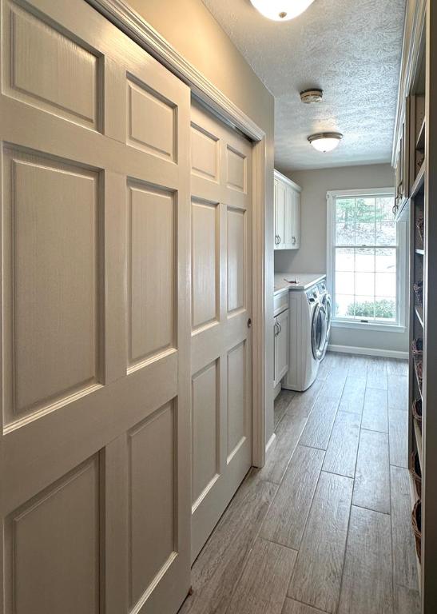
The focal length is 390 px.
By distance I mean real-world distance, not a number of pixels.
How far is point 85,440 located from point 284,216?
3.82 meters

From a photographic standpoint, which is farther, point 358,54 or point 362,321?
point 362,321

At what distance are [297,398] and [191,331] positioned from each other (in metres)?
2.32

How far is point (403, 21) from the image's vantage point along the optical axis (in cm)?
179

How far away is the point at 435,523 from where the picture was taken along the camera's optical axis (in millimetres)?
1188

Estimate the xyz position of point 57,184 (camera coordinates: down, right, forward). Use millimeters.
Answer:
(-291, -382, 919)

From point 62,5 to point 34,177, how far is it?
425 mm

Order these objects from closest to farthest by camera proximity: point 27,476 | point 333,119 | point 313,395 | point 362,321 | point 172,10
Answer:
point 27,476, point 172,10, point 333,119, point 313,395, point 362,321

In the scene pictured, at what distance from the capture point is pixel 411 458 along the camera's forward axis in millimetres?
2404

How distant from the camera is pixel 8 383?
0.82 metres

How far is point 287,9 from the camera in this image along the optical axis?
155 centimetres

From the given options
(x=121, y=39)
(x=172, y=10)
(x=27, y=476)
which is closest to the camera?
(x=27, y=476)

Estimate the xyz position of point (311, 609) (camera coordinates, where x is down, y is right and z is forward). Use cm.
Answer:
(116, 36, 149)

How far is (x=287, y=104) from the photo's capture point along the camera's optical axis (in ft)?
9.16

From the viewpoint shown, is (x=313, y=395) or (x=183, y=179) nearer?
(x=183, y=179)

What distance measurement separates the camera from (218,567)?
5.57 feet

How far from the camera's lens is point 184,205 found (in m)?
1.48

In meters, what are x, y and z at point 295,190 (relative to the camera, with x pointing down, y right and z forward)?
(-1.50, 1.00, 5.00)

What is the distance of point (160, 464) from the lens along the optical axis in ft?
4.52

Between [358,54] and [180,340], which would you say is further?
[358,54]

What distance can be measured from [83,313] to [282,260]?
4.71 metres

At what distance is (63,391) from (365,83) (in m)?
2.59

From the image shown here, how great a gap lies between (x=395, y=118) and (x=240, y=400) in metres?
2.49
